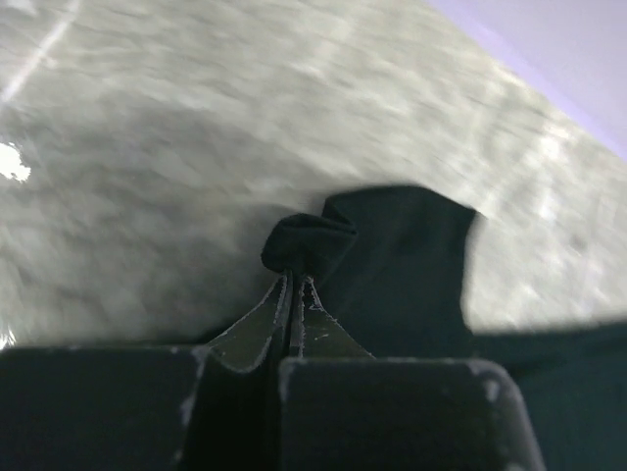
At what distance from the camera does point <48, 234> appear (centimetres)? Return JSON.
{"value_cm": 14}
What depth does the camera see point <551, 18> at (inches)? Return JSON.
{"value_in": 8}
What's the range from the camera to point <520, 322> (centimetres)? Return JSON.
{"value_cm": 31}
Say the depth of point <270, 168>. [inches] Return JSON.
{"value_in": 7}
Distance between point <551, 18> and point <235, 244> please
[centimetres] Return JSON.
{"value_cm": 21}
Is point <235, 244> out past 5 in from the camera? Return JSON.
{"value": true}
